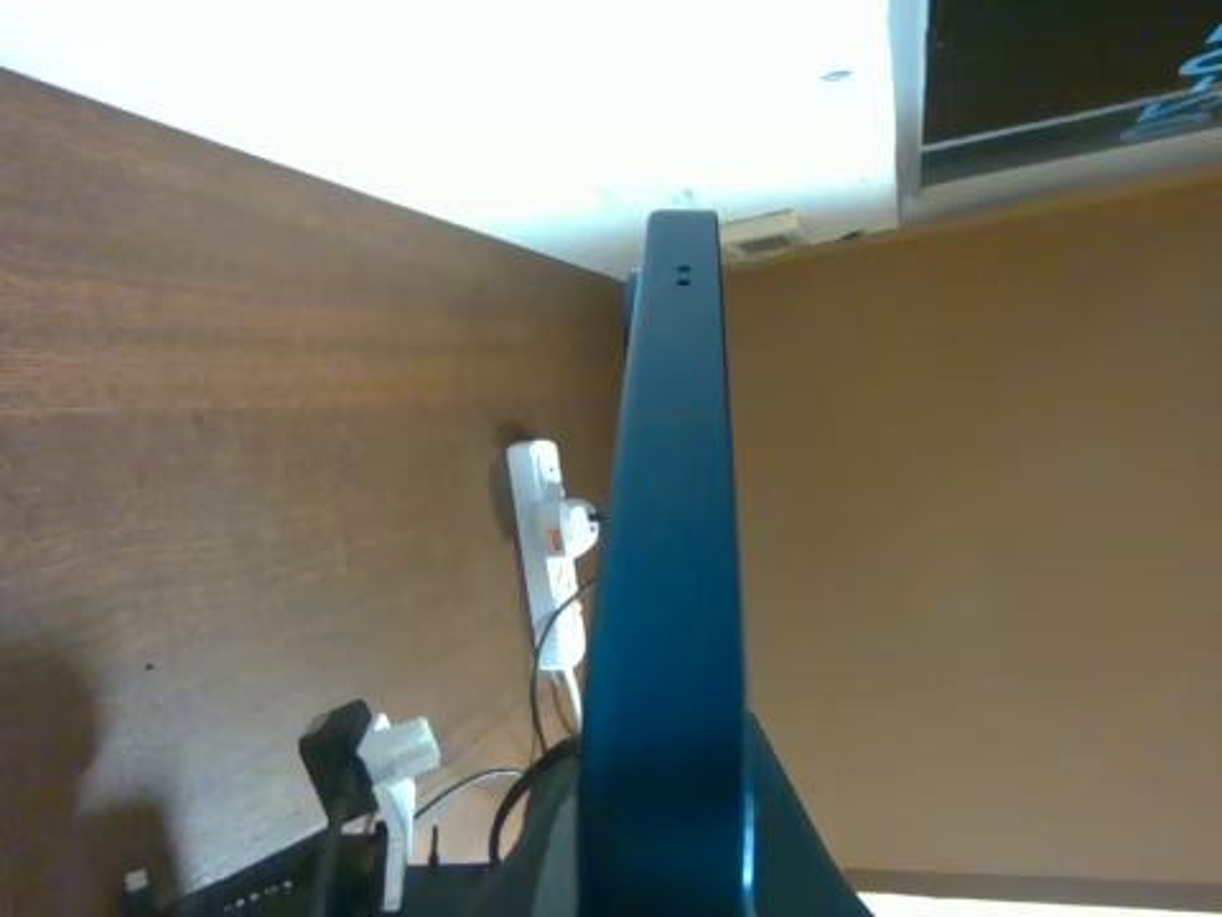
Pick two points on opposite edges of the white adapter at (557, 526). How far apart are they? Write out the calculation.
Physical size ≈ 20.8 cm
Edge pixels: (546, 442), (576, 666)
Size in pixels = sqrt((576 - 546)^2 + (666 - 442)^2) = 226 px
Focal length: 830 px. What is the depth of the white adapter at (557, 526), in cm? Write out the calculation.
Distance = focal length * physical size / size in pixels = 830 * 20.8 / 226 = 76.4 cm
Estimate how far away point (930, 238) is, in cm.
102.7
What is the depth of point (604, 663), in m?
0.068
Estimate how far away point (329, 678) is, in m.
0.488
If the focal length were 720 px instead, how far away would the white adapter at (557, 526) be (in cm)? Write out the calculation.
Distance = focal length * physical size / size in pixels = 720 * 20.8 / 226 = 66.3 cm
